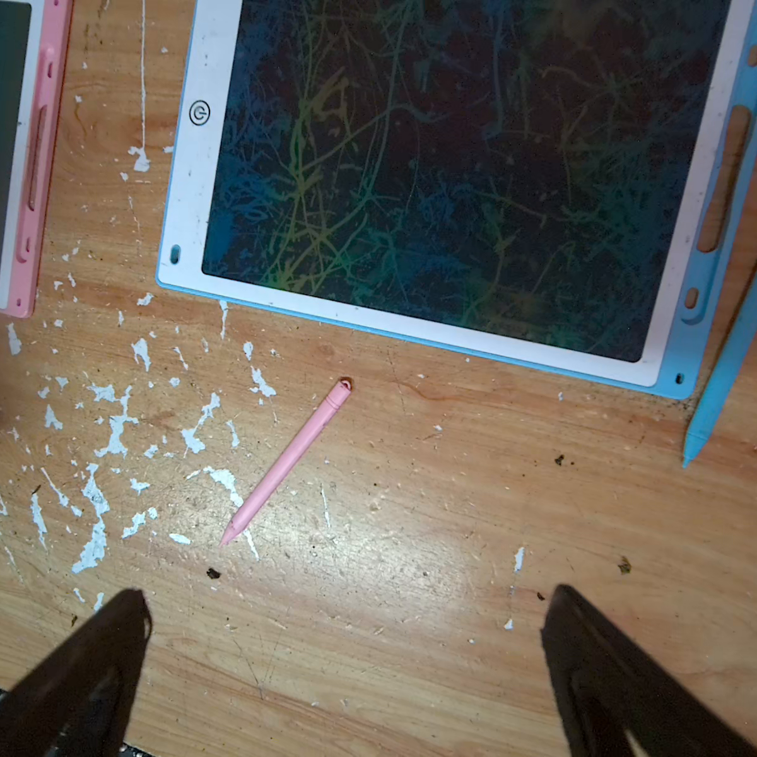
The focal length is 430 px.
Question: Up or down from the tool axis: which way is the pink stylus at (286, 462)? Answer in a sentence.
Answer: Move the gripper down.

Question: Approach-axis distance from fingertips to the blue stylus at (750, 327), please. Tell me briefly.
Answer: 11.8 centimetres more.

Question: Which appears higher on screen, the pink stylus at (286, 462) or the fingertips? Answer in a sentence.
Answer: In the picture, the pink stylus at (286, 462) appears higher than the fingertips.

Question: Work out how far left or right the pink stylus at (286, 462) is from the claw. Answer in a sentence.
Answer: I'd say 3.6 centimetres left.

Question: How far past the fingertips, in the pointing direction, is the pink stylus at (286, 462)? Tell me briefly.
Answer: 12.9 centimetres more.

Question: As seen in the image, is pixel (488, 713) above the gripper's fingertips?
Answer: No.

